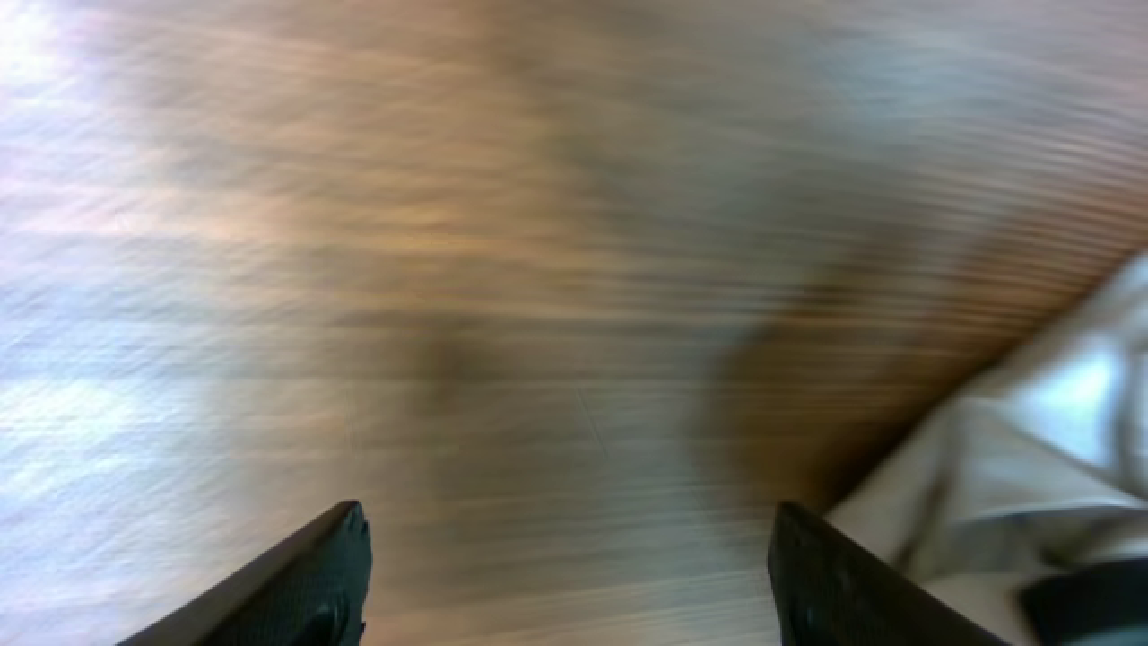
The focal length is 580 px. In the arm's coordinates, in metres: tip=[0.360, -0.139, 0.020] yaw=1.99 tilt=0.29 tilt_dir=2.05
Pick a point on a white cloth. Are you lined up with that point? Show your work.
White cloth: at (1007, 496)
Where the gripper would land: (528, 422)
Offset right in the image: about 0.117 m
Offset up in the image: about -0.028 m
Image right, in the arm's axes = (cos(yaw), sin(yaw)) = (cos(1.99), sin(1.99)) = (-0.407, 0.913)
Image up, in the arm's axes = (-sin(yaw), cos(yaw)) = (-0.913, -0.407)
Move = offset right * image right + offset up * image up = 0.117 * (-0.407, 0.913) + (-0.028) * (-0.913, -0.407) = (-0.022, 0.118) m
New position = tip + move = (0.360, -0.139) + (-0.022, 0.118) = (0.338, -0.021) m
Distance to move = sqrt((-0.022)^2 + 0.118^2) = 0.120 m
Lined up (within 0.02 m)? 0.120 >= 0.02, so no
